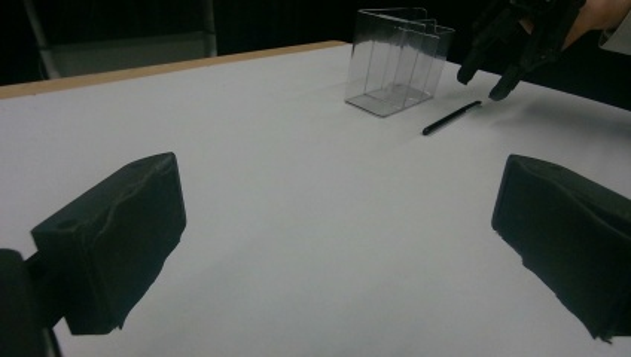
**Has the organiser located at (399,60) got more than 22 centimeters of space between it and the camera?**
Yes

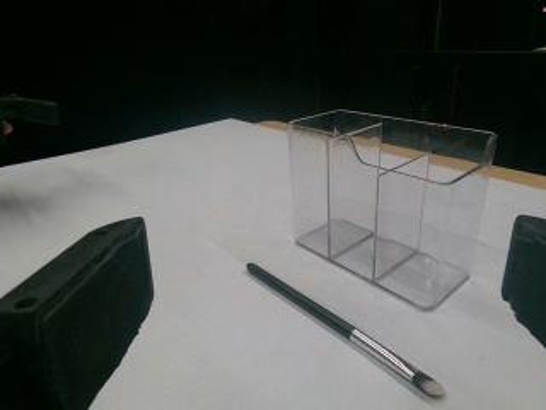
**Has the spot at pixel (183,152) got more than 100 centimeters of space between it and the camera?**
No

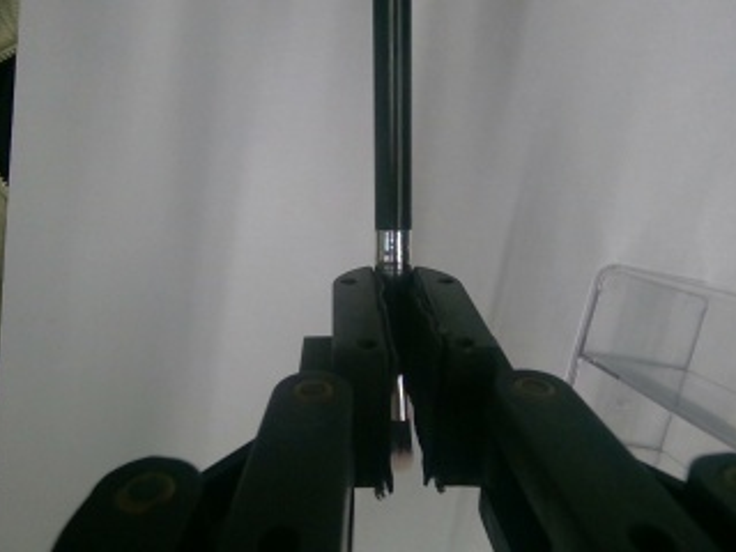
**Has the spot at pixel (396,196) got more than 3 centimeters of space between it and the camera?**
Yes

